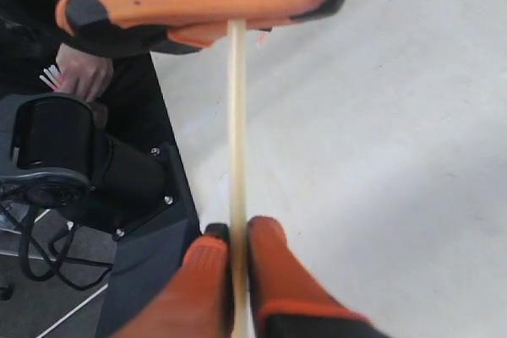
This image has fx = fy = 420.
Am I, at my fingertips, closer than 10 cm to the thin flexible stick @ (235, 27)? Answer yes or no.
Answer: yes
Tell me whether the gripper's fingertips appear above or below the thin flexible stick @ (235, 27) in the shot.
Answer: below
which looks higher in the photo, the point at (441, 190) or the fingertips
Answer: the point at (441, 190)
